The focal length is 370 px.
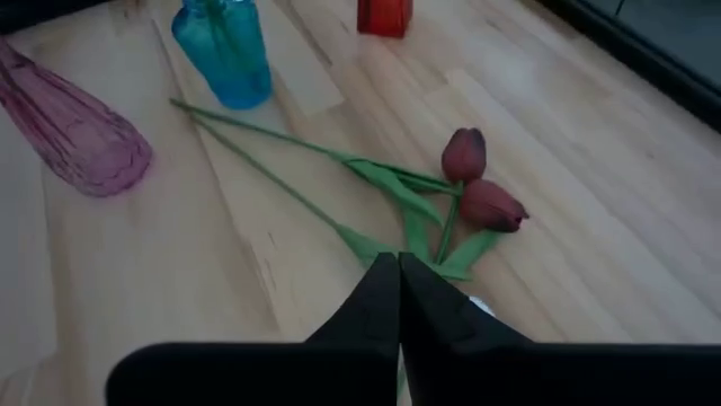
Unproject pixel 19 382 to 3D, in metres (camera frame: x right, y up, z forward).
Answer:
(-0.224, -0.116, 0.236)

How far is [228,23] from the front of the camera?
0.285 meters

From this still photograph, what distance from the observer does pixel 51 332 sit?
25.1 centimetres

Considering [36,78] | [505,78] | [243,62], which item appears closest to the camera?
[36,78]

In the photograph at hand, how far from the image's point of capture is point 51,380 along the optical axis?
9.28 inches

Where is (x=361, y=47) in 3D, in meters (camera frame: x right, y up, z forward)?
(-0.003, 0.163, 0.381)

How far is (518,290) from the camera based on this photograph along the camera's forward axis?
250mm

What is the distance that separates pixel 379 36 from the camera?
389 millimetres

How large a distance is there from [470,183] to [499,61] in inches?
6.54

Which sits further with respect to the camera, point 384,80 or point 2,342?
point 384,80

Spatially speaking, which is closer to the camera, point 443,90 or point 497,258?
point 497,258

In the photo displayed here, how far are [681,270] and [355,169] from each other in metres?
0.244

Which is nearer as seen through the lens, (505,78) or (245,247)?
(245,247)

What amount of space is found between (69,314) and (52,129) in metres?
0.130

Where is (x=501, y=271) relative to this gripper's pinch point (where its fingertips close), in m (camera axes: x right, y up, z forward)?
(0.086, -0.028, 0.148)

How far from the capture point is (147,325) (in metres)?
0.251

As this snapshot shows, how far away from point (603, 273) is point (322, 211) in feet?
0.677

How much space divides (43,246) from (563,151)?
0.427 meters

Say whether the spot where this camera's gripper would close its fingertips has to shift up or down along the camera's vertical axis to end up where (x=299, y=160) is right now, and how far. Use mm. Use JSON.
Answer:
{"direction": "up", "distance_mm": 56}

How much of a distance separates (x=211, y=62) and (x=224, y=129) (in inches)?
2.35

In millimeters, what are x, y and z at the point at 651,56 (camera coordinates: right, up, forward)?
(263, 135, 330)

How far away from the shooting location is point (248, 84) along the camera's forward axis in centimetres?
32.7

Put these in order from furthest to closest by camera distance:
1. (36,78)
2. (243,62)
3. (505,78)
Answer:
(505,78)
(243,62)
(36,78)

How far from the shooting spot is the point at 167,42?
40.3cm

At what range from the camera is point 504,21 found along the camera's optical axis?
0.390 meters

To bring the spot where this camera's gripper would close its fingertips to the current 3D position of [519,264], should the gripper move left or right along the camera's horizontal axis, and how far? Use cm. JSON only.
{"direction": "right", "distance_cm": 10.0}

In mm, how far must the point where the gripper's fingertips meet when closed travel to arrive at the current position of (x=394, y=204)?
180
